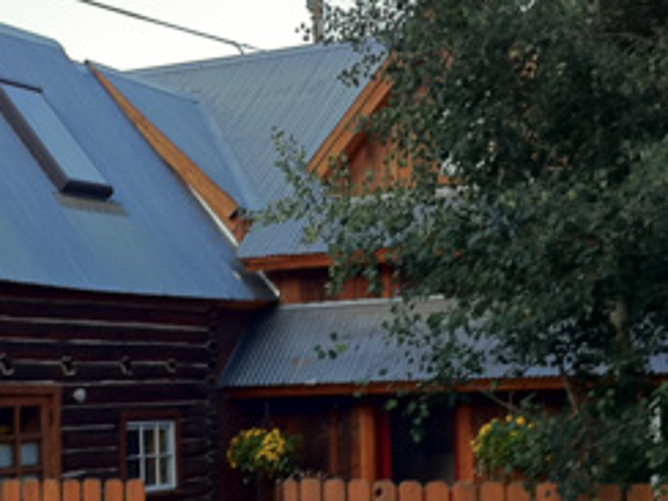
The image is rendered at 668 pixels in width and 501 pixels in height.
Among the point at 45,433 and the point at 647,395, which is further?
the point at 45,433

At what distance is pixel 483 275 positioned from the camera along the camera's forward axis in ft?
34.5

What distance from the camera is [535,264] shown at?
10.1 metres

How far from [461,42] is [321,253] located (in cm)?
932

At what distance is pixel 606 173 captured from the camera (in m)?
10.0

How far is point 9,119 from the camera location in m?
18.5

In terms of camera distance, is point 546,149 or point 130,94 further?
point 130,94

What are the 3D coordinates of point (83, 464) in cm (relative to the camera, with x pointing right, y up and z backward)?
(-270, -231, -1720)

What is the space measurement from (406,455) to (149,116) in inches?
229

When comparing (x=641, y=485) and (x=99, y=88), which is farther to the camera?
(x=99, y=88)

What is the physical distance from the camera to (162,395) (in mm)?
18829

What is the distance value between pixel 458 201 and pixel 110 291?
255 inches

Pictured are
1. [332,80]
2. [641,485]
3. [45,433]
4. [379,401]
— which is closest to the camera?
[641,485]

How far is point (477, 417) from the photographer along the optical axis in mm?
19468

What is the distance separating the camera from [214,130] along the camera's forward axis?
78.5ft

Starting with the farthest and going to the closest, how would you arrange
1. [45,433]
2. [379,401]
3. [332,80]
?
[332,80] → [379,401] → [45,433]

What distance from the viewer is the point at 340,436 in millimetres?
19931

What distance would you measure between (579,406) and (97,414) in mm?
7959

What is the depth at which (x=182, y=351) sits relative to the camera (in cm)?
1928

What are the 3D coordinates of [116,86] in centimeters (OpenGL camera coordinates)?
(-304, 231, -2249)

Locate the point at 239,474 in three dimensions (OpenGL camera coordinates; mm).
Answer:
(-1172, -2802, -20050)

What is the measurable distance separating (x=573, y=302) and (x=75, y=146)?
10.1m

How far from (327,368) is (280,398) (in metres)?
1.00
